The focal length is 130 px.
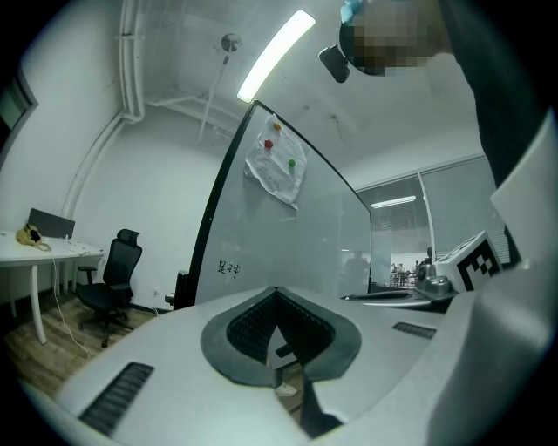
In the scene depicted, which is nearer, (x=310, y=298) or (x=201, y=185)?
(x=310, y=298)

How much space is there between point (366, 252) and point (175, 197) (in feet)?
8.098

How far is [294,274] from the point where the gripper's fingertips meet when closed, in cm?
29.0

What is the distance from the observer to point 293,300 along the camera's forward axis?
8.2 centimetres

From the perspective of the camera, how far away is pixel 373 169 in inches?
65.49

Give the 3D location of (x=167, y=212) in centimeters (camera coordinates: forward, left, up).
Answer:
(163.7, 163.8, 15.8)

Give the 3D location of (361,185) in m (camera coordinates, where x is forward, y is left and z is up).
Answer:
(1.767, -1.279, 0.573)

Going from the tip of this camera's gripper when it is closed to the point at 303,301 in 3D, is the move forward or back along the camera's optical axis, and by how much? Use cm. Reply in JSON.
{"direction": "back", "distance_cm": 3.2}

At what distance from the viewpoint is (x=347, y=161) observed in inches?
81.72

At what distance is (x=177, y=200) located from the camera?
1736 mm

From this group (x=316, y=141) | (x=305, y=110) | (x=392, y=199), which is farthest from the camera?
(x=316, y=141)

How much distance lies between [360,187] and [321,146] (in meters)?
1.371

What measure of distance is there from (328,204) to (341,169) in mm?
2055

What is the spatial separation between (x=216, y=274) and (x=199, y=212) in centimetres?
205.7

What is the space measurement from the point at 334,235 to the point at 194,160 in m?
2.426

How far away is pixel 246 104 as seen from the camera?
1.777m

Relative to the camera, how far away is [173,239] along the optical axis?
1.663 m

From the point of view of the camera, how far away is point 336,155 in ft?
7.467

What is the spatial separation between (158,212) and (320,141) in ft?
10.419

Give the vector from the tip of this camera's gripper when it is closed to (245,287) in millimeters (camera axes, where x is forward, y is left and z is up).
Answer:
(170, 81, -95)

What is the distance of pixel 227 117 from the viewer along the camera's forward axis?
1880 millimetres

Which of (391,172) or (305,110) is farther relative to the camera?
(305,110)

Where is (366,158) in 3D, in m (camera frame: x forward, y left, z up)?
(1.793, -1.468, 1.079)

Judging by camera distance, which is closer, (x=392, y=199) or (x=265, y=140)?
(x=265, y=140)

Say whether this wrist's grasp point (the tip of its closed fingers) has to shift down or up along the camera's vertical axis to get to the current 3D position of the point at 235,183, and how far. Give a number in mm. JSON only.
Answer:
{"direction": "up", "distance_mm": 148}

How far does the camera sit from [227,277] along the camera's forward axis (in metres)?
0.259

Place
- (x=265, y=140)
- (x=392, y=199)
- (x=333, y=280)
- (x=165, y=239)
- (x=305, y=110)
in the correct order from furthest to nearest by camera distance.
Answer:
1. (x=305, y=110)
2. (x=165, y=239)
3. (x=392, y=199)
4. (x=333, y=280)
5. (x=265, y=140)
